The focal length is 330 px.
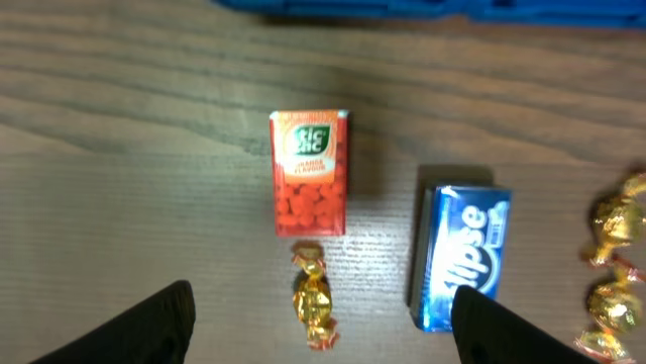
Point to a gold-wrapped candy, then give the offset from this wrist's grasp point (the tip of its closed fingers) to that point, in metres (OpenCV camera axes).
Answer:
(313, 309), offset (-0.002, 0.033, 0.081)

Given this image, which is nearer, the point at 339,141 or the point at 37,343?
the point at 339,141

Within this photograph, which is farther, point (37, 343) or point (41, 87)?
point (37, 343)

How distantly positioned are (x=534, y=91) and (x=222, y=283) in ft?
0.652

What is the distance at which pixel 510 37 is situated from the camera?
0.547 feet

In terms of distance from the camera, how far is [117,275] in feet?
0.607

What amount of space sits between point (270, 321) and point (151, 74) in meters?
0.150

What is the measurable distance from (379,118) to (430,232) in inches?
2.50

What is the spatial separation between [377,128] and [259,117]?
6.2cm

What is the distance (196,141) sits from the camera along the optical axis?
6.87 inches

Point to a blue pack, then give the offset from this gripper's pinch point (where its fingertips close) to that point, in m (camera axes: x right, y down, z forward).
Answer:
(459, 257), offset (0.070, 0.000, 0.062)

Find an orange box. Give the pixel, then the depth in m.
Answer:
[308, 172], 0.161 m

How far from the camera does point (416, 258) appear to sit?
0.183 meters

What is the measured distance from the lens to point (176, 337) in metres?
0.089

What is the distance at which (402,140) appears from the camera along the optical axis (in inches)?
6.85

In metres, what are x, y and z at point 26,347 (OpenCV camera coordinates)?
(-0.170, 0.097, 0.191)

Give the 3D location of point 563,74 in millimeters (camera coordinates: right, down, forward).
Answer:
(129, -57, 169)

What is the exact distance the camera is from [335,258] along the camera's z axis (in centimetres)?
18.3

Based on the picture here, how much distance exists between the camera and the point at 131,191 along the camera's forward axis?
0.178 meters
